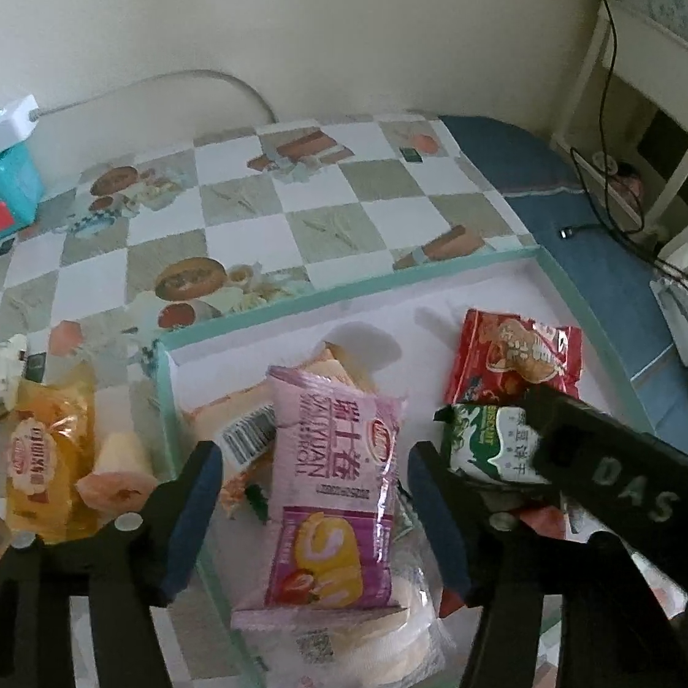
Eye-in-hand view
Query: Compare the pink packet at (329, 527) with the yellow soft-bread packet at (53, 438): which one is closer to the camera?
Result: the pink packet
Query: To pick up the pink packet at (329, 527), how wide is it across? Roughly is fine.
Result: 4 cm
